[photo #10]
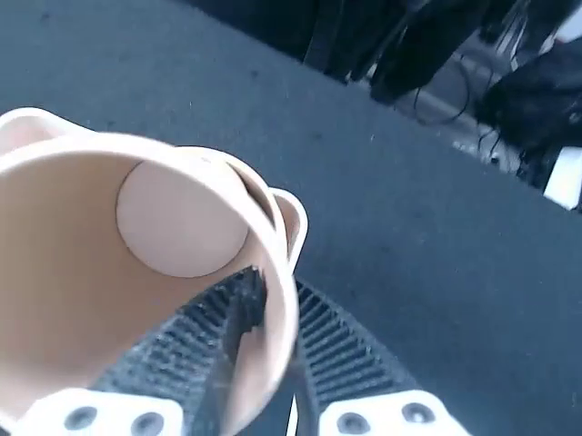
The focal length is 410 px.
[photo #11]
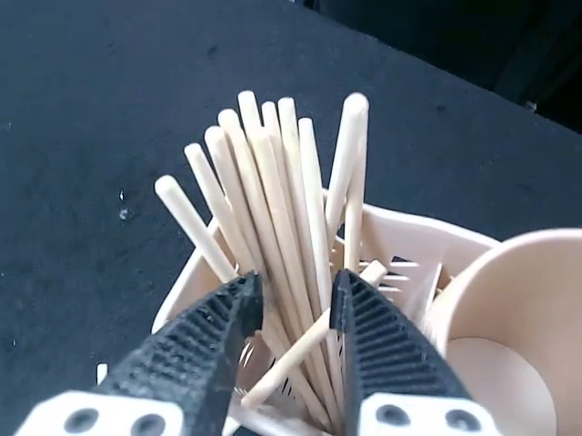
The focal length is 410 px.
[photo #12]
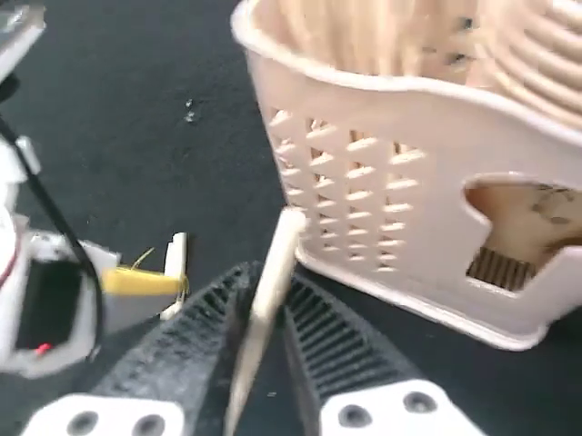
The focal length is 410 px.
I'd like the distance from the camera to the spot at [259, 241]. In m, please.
approximately 0.265 m

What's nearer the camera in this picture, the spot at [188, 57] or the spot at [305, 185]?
the spot at [305, 185]

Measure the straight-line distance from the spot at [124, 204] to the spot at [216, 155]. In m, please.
approximately 0.075 m

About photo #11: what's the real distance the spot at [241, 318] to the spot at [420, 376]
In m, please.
approximately 0.049 m

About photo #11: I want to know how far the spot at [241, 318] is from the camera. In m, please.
approximately 0.113 m

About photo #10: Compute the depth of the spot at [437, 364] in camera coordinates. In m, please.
approximately 0.308 m

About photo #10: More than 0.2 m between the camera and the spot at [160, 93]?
yes

